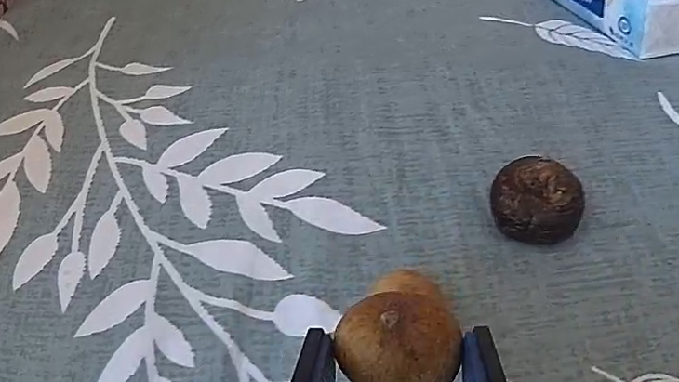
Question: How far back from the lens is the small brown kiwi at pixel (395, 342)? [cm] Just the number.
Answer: 11.5

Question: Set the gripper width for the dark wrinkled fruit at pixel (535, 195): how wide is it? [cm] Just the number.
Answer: 3.9

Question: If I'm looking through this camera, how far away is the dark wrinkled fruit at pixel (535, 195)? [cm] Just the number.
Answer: 22.4

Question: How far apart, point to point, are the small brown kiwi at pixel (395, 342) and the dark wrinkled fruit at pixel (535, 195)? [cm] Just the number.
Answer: 12.6

